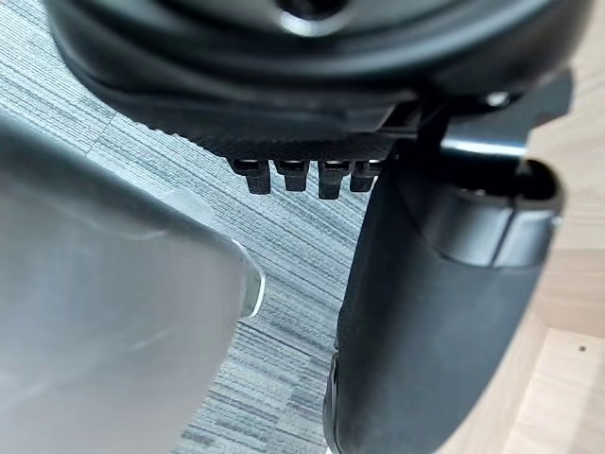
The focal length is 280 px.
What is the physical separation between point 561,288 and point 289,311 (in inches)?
17.84

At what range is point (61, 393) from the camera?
0.08 metres

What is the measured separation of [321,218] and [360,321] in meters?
0.49

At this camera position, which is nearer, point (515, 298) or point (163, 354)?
point (515, 298)

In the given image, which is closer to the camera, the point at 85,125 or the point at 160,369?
the point at 160,369

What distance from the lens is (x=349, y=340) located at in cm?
7.3

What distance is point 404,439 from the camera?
69 millimetres

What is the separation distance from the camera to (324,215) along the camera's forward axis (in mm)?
561

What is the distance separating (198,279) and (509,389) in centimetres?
66.1

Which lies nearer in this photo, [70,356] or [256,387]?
[70,356]

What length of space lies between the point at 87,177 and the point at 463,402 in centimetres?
11.3

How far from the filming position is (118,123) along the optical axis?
444mm

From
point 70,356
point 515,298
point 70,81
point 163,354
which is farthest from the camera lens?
point 70,81

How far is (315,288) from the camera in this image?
0.55m

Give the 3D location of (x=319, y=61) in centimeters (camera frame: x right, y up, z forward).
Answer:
(0.1, 2.7, 4.3)

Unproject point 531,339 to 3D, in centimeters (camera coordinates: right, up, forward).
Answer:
(43.5, -19.7, 57.0)

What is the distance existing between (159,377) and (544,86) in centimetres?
14.7

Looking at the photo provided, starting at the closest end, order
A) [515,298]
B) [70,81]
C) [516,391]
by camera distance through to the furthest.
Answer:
[515,298] < [70,81] < [516,391]

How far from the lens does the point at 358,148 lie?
0.07 m

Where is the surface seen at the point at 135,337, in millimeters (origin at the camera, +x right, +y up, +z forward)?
(-63, -34, 100)

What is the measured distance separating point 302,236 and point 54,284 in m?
0.47

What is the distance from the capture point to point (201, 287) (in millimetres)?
129

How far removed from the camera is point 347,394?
74mm
